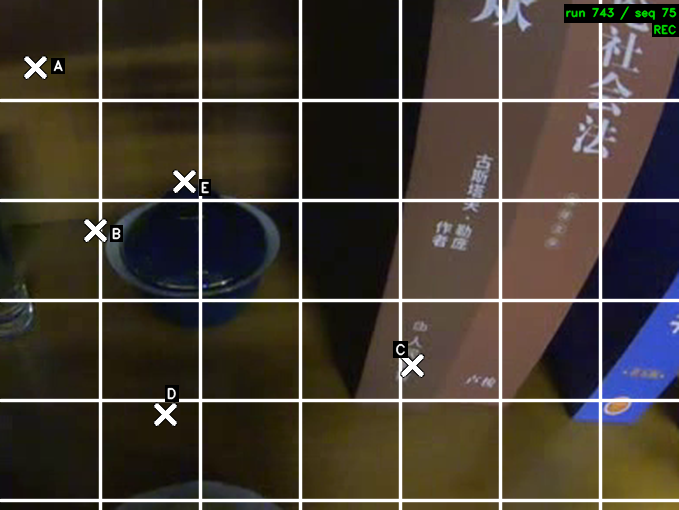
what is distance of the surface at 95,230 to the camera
32 centimetres.

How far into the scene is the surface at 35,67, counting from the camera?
26 centimetres.

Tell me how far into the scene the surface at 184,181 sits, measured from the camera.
32 centimetres.

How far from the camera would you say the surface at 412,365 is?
22 centimetres.

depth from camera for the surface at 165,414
22 centimetres.

